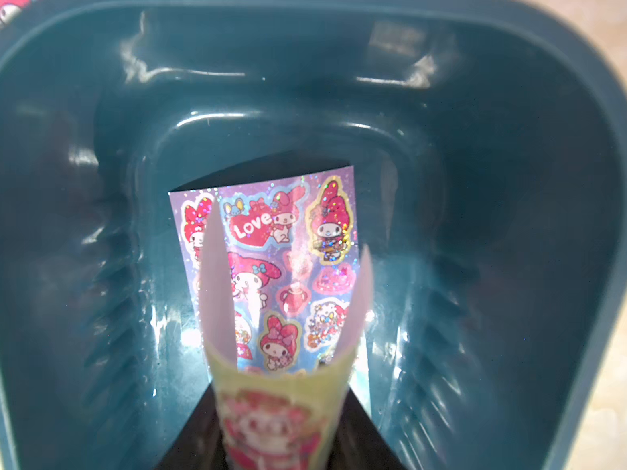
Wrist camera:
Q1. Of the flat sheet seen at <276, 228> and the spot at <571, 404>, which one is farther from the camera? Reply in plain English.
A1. Of the pair the spot at <571, 404> and the flat sheet seen at <276, 228>, the one farther out is the flat sheet seen at <276, 228>.

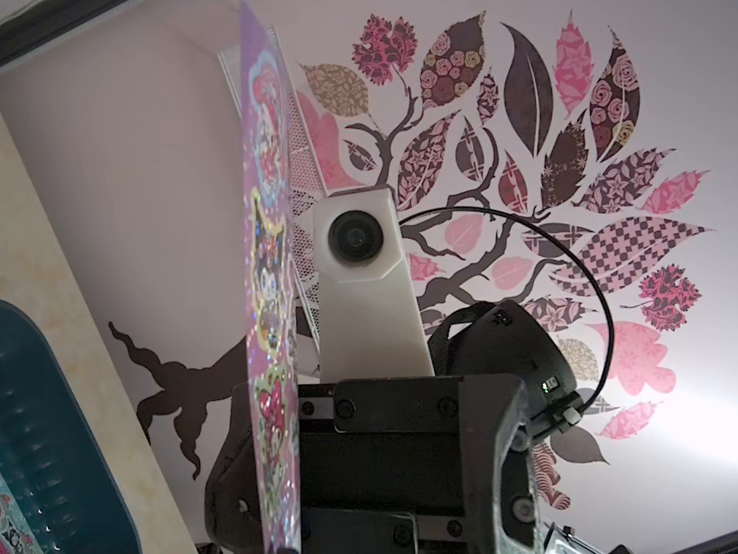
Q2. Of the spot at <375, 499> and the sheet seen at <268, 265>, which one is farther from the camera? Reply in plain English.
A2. Of the pair the sheet seen at <268, 265> and the spot at <375, 499>, the one farther out is the spot at <375, 499>.

